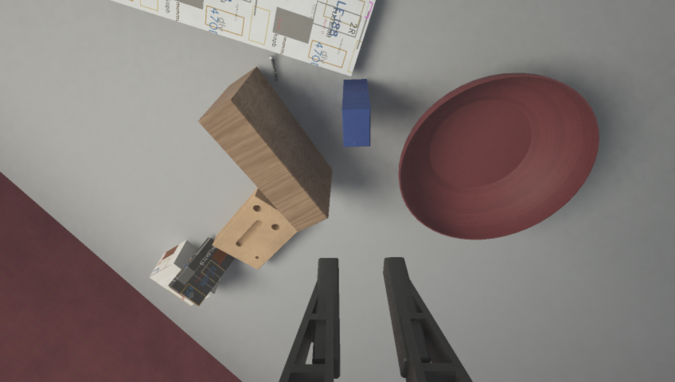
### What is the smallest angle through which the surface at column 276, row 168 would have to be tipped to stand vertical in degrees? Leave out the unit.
90

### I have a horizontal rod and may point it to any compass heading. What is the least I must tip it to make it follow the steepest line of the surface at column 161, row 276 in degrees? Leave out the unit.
1

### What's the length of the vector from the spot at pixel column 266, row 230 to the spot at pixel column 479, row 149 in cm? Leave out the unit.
24.7

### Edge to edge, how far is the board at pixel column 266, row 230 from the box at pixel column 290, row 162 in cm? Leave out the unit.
4.0

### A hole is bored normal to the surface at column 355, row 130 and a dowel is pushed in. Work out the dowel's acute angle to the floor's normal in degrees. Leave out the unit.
0

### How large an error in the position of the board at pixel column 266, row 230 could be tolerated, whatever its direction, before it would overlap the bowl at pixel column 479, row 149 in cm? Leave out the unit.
12.3

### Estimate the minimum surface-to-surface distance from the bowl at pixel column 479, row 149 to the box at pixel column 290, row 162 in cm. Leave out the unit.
6.6

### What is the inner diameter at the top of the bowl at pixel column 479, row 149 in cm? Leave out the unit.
16.6

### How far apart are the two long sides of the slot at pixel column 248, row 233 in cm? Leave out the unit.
0.9

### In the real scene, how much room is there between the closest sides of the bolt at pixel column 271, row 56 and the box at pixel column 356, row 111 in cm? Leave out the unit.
6.0

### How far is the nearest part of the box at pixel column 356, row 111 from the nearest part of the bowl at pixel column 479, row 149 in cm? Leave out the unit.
3.3

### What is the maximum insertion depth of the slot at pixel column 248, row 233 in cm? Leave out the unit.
0.6

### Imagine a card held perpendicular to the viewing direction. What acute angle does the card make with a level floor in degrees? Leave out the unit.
35

